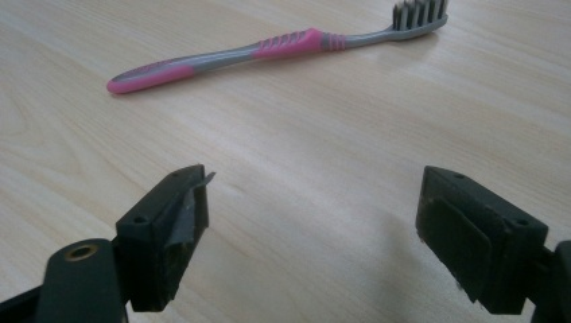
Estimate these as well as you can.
the toothbrush seen at (270, 50) distance from lens (centimetres): 16.1
depth of pixel (550, 226) (centimetres): 11.9
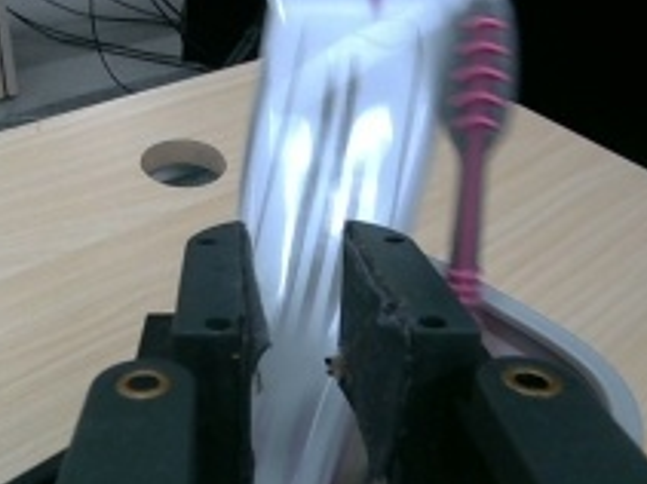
pixel (587, 320) distance from lens (centimetres): 33.8
depth of pixel (645, 249) (centimetres): 39.0
